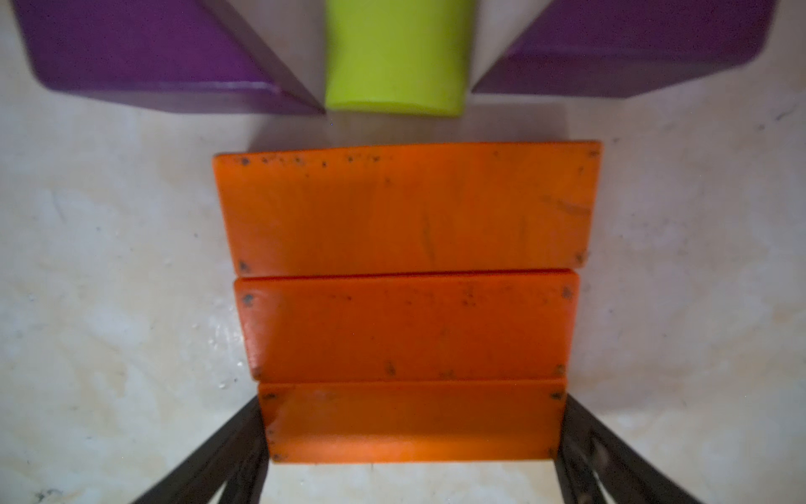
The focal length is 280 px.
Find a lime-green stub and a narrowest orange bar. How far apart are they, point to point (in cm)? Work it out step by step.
Lime-green stub: pixel (394, 56), depth ≈ 5.9 cm
Narrowest orange bar: pixel (409, 421), depth ≈ 8.3 cm
Offset across the image ≈ 8.5 cm
Depth offset = 8.3 − 5.9 = 2.4 cm
Straight-line distance = √(offset across the image² + depth offset²) = √(8.5² + 2.4²) = 8.8 cm
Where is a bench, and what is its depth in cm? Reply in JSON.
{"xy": [87, 261], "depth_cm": 8.7}
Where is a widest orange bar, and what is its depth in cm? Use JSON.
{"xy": [405, 209], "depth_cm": 6.7}
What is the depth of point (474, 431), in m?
0.09
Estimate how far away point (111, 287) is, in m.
0.09
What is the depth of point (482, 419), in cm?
8.3
